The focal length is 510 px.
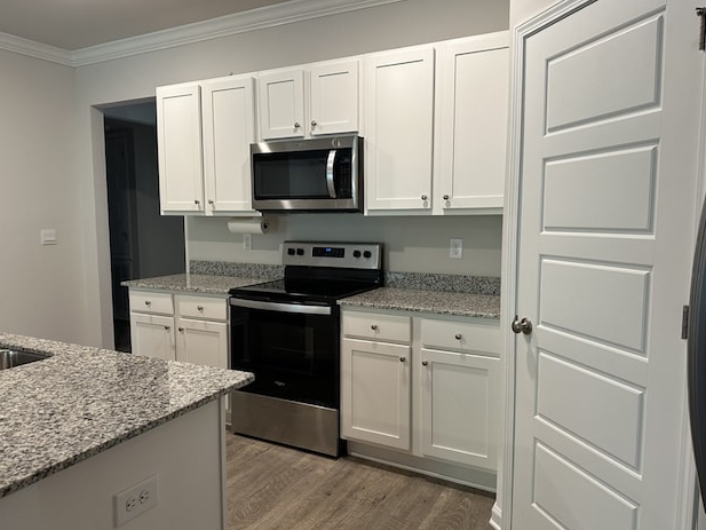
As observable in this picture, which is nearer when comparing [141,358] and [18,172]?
[141,358]

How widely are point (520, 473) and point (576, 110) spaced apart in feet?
4.58

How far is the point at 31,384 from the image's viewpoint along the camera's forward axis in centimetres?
136

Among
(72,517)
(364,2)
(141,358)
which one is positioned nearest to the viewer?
(72,517)

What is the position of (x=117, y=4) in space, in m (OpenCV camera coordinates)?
(-1.49, -1.64, 3.21)

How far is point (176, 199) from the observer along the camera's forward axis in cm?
350

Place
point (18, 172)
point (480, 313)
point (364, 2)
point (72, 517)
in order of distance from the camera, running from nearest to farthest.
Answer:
point (72, 517) → point (480, 313) → point (364, 2) → point (18, 172)

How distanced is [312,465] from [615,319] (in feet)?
6.05

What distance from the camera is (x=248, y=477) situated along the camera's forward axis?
2659mm

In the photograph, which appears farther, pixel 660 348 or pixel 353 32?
pixel 353 32

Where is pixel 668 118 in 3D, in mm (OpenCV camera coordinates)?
(834, -387, 1346)

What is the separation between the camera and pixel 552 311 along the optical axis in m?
1.83

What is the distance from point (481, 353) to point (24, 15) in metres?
3.61

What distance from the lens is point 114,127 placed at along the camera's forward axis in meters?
5.72

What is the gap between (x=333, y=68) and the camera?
2.82m

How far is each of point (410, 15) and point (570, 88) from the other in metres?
1.53

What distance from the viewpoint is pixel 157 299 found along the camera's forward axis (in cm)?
337

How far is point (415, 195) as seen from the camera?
2.69 metres

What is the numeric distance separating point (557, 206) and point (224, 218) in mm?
2593

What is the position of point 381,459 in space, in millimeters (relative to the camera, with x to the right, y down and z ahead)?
(157, 1070, 2816)

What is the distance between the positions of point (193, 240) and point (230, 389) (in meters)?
2.77

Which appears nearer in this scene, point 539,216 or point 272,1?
point 539,216

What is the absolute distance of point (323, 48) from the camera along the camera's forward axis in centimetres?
320
